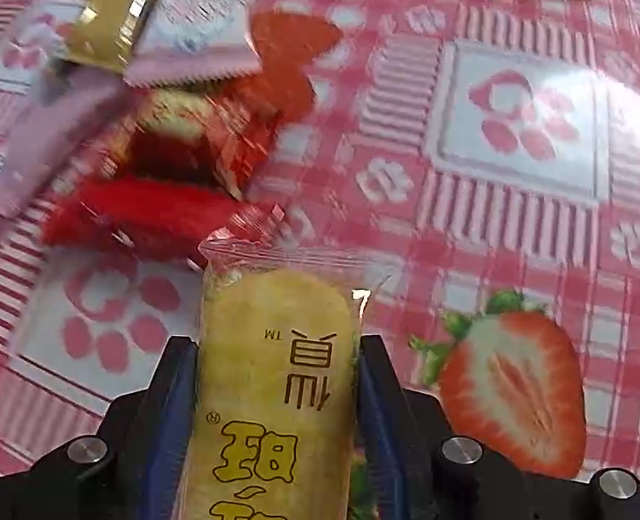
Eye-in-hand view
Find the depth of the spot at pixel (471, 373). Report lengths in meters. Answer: about 0.160 m
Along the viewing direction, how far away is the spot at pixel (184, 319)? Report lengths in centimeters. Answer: about 17.4 cm
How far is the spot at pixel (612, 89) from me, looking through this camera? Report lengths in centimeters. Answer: about 20.0 cm
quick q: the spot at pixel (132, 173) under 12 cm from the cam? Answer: no
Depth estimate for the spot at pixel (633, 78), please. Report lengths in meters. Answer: about 0.202 m
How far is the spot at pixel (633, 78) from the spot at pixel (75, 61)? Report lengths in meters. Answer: about 0.257 m
